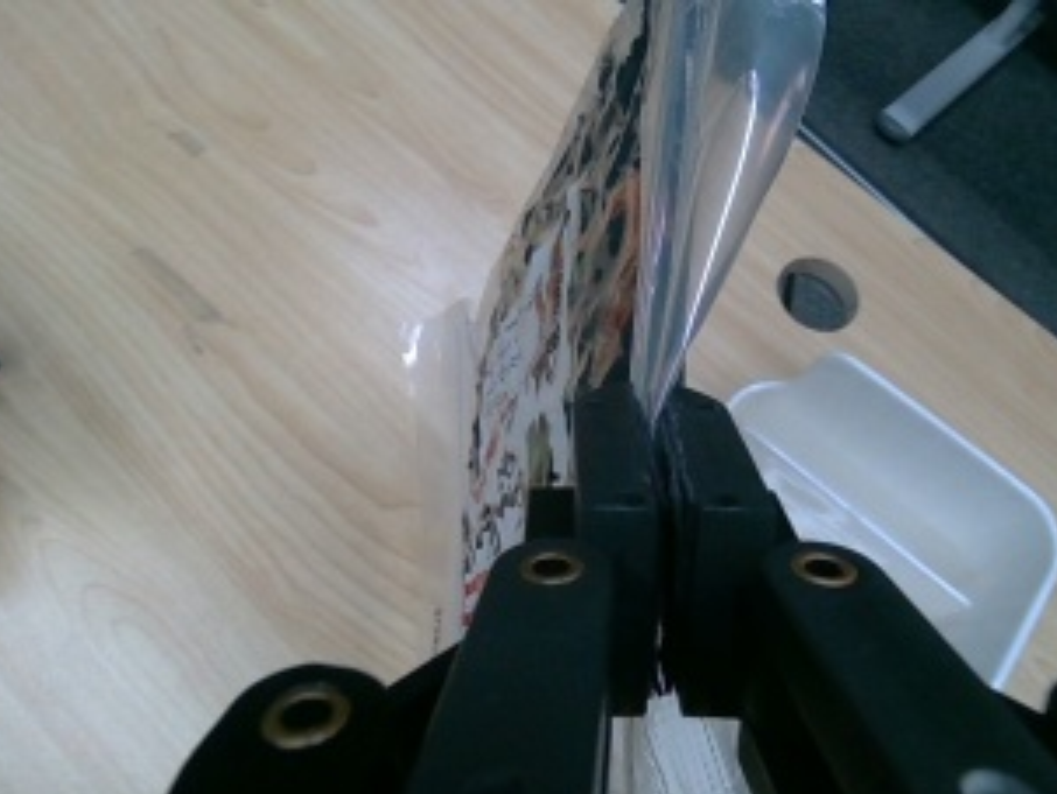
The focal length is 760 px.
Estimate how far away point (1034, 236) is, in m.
1.170
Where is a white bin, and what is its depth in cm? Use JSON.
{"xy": [904, 508], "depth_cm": 34.6}
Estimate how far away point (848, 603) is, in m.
0.069
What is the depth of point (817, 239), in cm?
44.6
